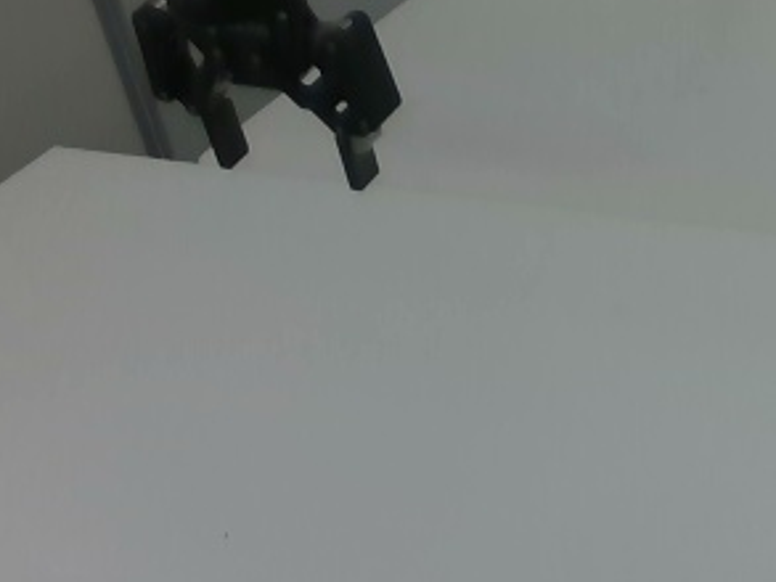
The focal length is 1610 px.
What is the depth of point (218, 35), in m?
0.865
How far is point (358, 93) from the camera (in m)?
0.844
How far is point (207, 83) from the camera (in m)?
0.885
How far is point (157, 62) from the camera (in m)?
0.899
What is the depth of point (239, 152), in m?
0.943
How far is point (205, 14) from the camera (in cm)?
82.1
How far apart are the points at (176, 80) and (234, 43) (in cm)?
6.5
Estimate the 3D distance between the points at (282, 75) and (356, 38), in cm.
4.8
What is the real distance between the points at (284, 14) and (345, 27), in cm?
3.3
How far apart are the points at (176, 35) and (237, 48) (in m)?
0.048
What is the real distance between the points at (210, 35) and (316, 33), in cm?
6.8
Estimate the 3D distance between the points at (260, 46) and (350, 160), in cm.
7.9
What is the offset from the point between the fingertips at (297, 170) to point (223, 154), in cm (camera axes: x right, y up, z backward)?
-4.4, 1.0, -0.6
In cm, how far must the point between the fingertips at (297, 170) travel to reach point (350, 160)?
5.5
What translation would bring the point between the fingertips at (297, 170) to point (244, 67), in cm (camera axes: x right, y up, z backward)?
-2.0, 5.2, 5.3
